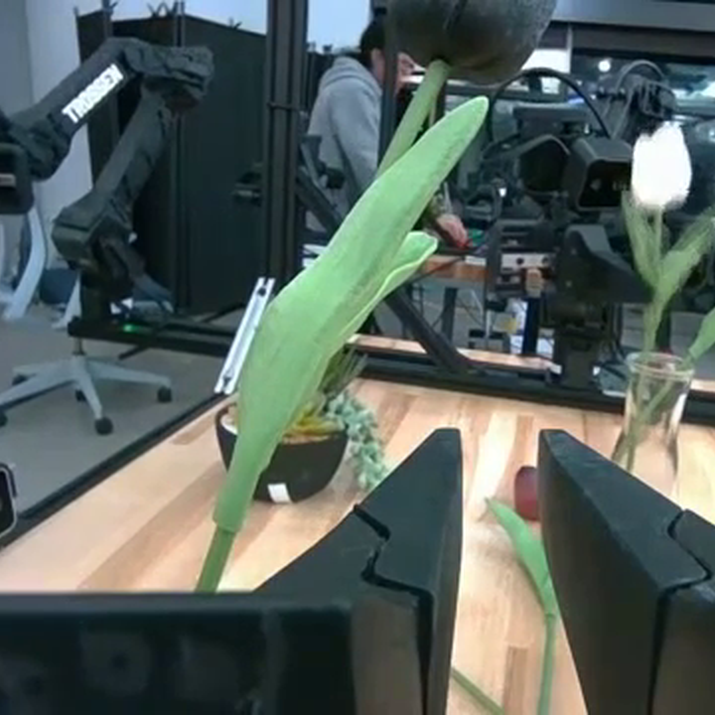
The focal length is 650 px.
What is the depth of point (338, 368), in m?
0.52
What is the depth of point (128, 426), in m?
2.44
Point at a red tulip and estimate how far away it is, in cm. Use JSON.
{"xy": [521, 477], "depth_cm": 52.3}
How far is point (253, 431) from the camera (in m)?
0.14
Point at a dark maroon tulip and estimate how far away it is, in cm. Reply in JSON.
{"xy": [477, 32], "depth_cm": 14.1}
